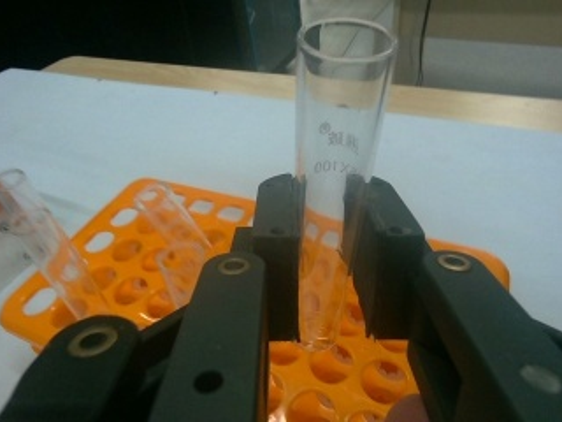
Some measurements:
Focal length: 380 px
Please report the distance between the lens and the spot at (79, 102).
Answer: 19.5 in
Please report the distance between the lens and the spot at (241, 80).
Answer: 21.1 in
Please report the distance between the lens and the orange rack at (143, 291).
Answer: 8.0 in
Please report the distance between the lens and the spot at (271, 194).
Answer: 3.8 in
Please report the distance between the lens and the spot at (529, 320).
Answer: 2.3 in
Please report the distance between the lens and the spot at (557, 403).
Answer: 1.7 in
